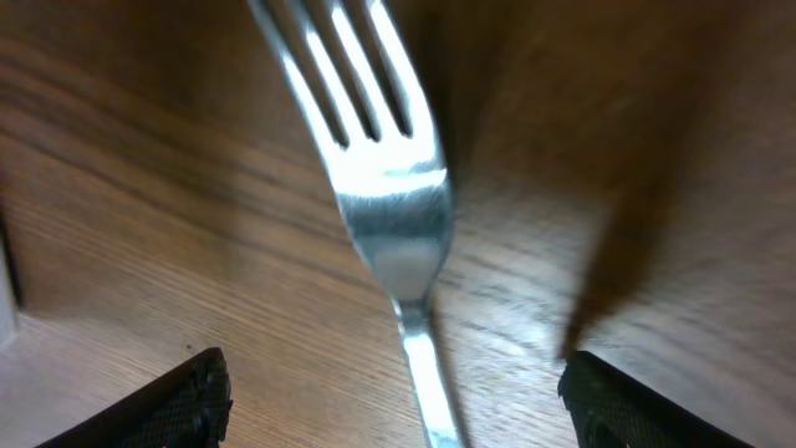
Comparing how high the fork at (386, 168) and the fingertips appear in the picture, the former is higher.
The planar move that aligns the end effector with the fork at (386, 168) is 2 mm left and 45 mm up.
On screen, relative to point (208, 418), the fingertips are higher.
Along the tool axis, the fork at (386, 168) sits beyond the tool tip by 13 mm.
